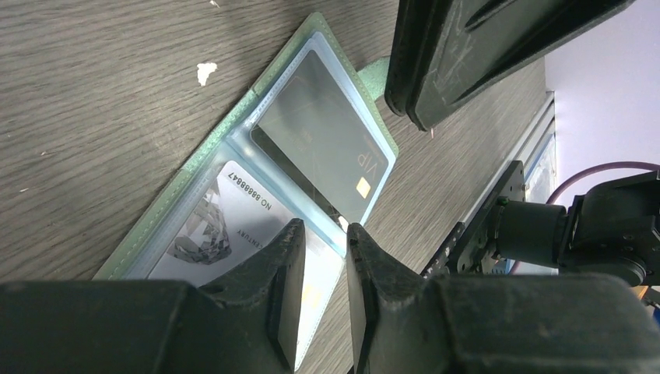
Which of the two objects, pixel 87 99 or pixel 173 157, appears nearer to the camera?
pixel 87 99

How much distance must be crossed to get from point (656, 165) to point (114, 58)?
0.637 m

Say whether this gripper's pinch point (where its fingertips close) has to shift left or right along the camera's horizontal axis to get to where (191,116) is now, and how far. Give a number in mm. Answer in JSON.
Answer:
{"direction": "left", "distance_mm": 50}

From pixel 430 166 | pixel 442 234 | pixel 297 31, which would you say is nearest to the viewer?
pixel 297 31

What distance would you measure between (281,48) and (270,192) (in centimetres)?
6.7

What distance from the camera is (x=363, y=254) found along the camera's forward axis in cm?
10.1

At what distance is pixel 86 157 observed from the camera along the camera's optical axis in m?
0.105

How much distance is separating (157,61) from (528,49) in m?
0.132

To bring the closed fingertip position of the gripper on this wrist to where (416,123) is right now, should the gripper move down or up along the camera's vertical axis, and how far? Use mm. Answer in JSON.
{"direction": "up", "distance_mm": 42}

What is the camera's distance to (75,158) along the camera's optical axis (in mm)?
103

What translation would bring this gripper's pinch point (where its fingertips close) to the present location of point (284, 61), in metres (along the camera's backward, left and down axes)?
(-0.001, 0.018, -0.075)

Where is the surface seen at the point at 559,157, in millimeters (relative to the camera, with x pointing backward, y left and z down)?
(-585, -404, -55)

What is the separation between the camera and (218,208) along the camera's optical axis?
128 millimetres

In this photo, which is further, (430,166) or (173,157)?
(430,166)

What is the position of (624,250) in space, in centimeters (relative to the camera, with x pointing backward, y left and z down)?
(-25.8, -22.9, 4.8)

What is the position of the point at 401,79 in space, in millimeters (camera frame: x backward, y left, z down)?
(-133, -29, -43)

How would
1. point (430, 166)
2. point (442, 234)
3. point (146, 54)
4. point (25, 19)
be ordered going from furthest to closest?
point (442, 234) → point (430, 166) → point (146, 54) → point (25, 19)

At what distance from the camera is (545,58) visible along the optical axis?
50.7cm

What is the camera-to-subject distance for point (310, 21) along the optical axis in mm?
162

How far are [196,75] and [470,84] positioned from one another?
0.336 ft

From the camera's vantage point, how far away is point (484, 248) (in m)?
0.337

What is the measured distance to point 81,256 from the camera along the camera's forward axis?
10.6cm

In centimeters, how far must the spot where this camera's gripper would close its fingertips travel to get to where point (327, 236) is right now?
2.4

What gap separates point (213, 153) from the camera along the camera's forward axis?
0.130 metres

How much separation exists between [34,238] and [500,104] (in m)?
0.400

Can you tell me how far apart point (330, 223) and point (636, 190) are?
0.884 feet

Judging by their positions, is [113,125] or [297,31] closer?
[113,125]
